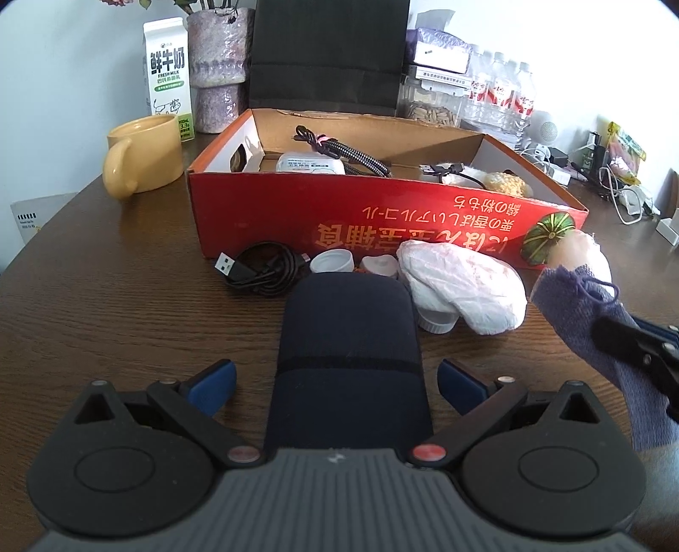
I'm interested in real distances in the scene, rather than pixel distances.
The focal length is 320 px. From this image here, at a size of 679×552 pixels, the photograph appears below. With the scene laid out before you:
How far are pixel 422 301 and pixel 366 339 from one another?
0.177 feet

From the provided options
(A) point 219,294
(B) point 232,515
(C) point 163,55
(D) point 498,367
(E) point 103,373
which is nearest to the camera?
(B) point 232,515

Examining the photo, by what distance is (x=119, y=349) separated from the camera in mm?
159

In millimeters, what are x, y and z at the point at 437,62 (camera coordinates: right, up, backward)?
(162, 357, -404)

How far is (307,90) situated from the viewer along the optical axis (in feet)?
1.51

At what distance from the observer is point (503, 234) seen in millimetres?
225

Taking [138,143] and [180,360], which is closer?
[180,360]

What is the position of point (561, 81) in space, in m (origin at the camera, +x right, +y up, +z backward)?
(0.526, 0.474, -0.488)

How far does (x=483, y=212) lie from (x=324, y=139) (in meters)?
0.17

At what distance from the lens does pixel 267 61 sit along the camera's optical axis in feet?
1.39

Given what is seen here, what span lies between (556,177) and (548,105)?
0.22 m

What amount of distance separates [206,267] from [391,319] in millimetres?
143

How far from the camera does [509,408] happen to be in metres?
0.07

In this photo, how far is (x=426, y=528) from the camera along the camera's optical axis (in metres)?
0.04

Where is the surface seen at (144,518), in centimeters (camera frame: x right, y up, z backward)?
(-3.2, -4.0, -3.5)

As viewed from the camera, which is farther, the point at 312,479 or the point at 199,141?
the point at 199,141

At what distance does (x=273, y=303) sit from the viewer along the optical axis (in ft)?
0.66

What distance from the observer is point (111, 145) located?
0.27m

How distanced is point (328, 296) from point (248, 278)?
59 millimetres

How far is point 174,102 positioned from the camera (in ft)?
1.35

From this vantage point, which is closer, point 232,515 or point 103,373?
point 232,515

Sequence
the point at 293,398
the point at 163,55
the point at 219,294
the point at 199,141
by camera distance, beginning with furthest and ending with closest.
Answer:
the point at 199,141 → the point at 163,55 → the point at 219,294 → the point at 293,398

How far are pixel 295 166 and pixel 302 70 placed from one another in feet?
1.00
